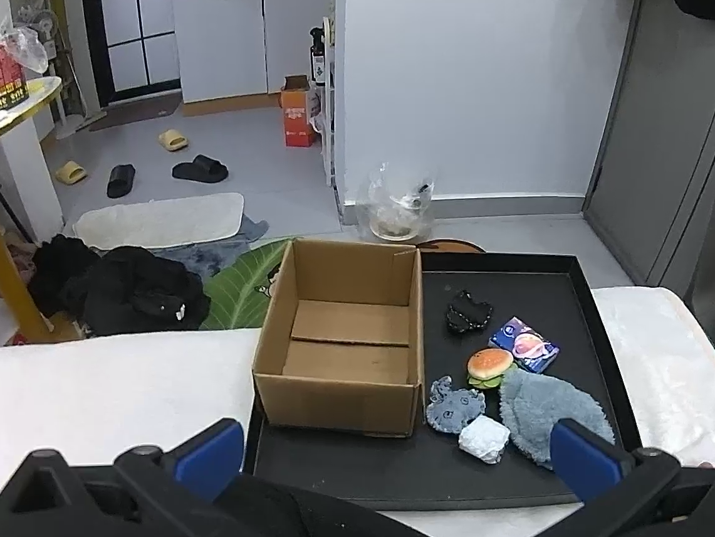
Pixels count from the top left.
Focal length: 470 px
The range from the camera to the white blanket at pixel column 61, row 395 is 470mm.
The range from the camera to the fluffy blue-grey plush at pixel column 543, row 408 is 442mm.
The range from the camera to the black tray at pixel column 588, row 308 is 592mm.
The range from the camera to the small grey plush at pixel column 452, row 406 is 482mm.
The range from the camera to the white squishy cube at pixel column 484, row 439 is 446mm.
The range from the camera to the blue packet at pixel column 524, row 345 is 541mm.
